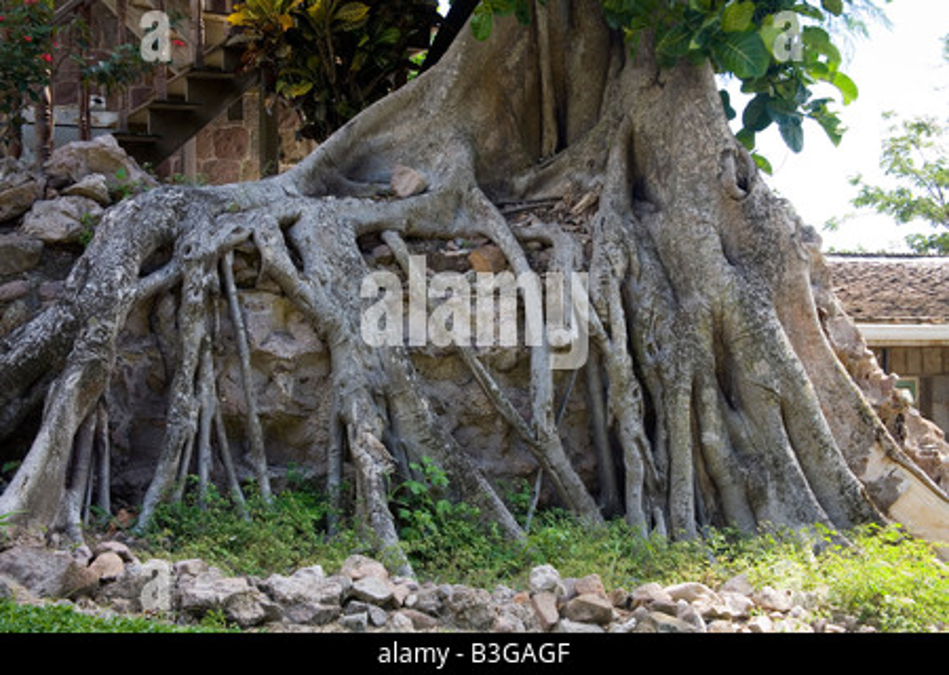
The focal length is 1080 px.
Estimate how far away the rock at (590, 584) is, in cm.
494.5
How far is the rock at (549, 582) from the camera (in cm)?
495.7
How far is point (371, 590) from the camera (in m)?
4.79
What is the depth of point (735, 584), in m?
5.52
